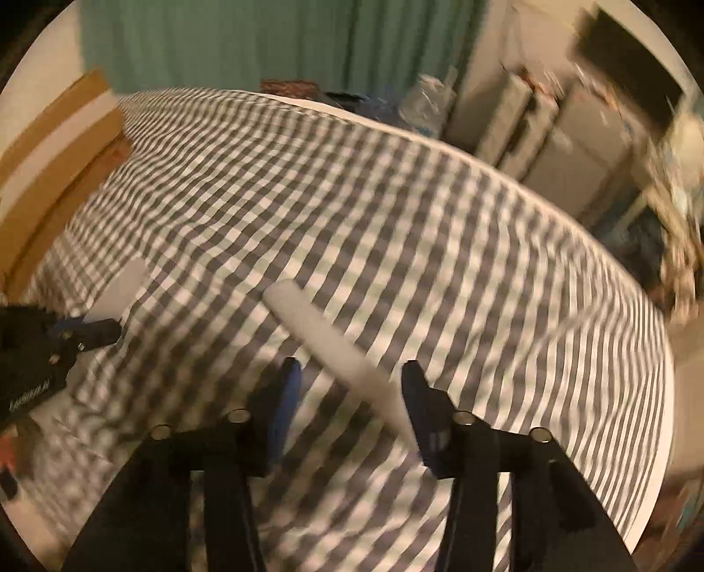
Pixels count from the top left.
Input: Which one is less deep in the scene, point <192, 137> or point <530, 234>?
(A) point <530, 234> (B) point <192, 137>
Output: (A)
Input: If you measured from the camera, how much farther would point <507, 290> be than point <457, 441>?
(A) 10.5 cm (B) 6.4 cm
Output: (A)
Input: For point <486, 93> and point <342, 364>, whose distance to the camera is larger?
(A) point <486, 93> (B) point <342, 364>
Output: (A)
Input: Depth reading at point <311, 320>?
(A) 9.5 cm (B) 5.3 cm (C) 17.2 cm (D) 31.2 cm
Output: (C)
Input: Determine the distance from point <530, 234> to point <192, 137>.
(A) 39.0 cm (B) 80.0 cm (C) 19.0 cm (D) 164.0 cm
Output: (A)
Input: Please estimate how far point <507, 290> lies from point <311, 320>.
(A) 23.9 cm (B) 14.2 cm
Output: (B)
